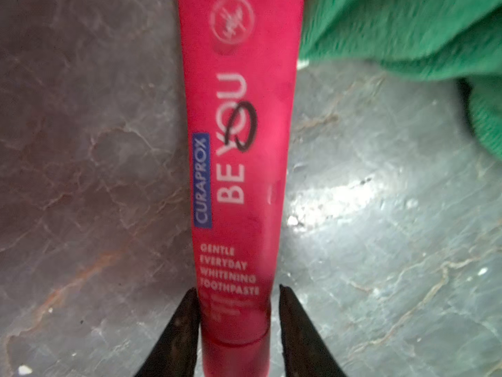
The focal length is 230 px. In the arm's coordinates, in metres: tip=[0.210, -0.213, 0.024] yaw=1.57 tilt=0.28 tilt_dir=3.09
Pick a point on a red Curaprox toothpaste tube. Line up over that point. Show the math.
Red Curaprox toothpaste tube: at (233, 184)
Spot straight below the gripper: (240, 299)
Error right in the image: about -0.002 m
Error up in the image: about 0.047 m
Image right, in the arm's axes = (cos(yaw), sin(yaw)) = (cos(1.57), sin(1.57)) = (0.001, 1.000)
Image up, in the arm's axes = (-sin(yaw), cos(yaw)) = (-1.000, 0.001)
Move = error right * image right + error up * image up = -0.002 * (0.001, 1.000) + 0.047 * (-1.000, 0.001) = (-0.047, -0.002) m
New position = tip + move = (0.210, -0.213) + (-0.047, -0.002) = (0.163, -0.215) m
Distance to move = sqrt((-0.047)^2 + (-0.002)^2) = 0.047 m
Lined up already (within 0.02 m)? 0.047 >= 0.02, so no
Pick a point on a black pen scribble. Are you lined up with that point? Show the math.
Black pen scribble: at (242, 126)
Spot straight below the gripper: (240, 299)
Error right in the image: about 0.001 m
Error up in the image: about 0.065 m
Image right, in the arm's axes = (cos(yaw), sin(yaw)) = (cos(1.57), sin(1.57)) = (0.001, 1.000)
Image up, in the arm's axes = (-sin(yaw), cos(yaw)) = (-1.000, 0.001)
Move = error right * image right + error up * image up = 0.001 * (0.001, 1.000) + 0.065 * (-1.000, 0.001) = (-0.065, 0.001) m
New position = tip + move = (0.210, -0.213) + (-0.065, 0.001) = (0.145, -0.212) m
Distance to move = sqrt((-0.065)^2 + 0.001^2) = 0.065 m
Lined up (within 0.02 m)? 0.065 >= 0.02, so no
